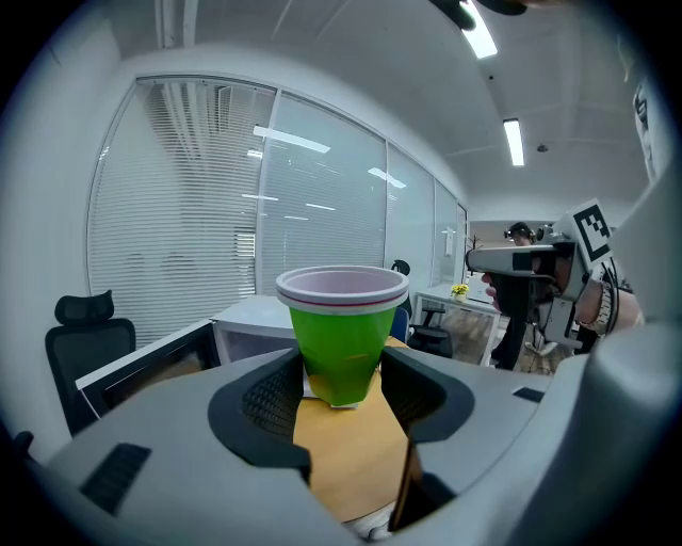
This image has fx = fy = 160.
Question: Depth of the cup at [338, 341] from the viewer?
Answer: 7.1cm

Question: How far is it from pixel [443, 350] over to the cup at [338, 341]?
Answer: 158.6cm

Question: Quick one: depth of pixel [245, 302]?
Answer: 54.4cm

